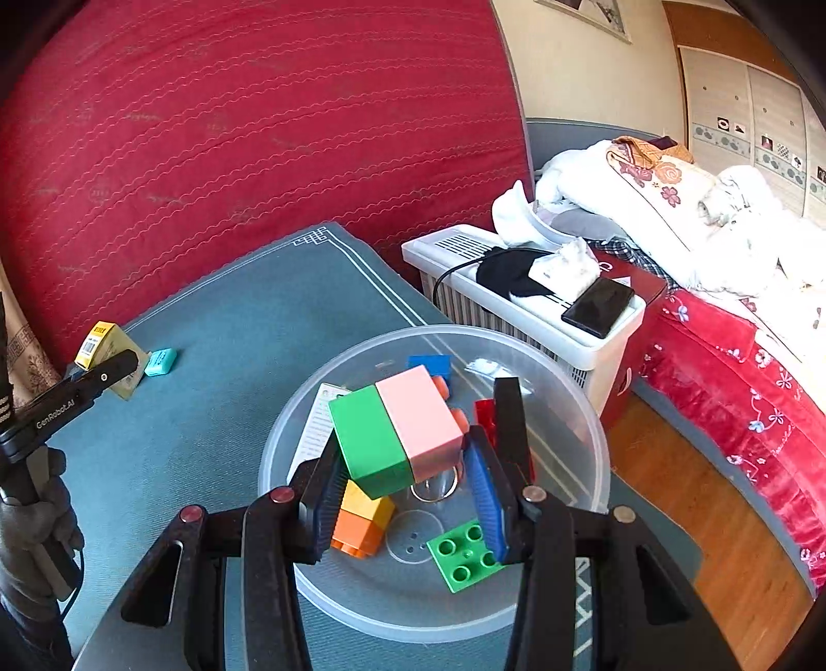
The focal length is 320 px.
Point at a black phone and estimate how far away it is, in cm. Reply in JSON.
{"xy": [603, 301], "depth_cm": 43.7}
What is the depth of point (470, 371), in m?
0.266
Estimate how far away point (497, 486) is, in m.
0.077
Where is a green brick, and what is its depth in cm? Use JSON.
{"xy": [371, 446], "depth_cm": 9.7}
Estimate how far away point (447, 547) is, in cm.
13.7
